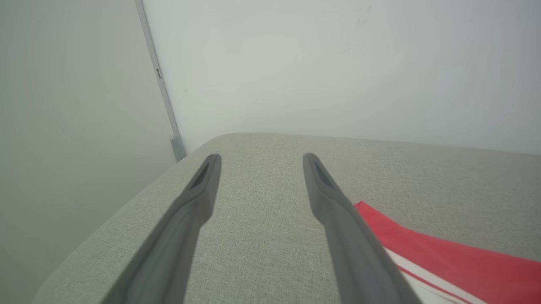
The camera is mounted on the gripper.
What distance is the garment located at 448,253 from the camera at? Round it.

21 cm.

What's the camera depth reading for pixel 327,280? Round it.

21 cm.

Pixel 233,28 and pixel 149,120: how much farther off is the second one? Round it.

15 cm.

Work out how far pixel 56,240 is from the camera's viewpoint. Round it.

54 cm.

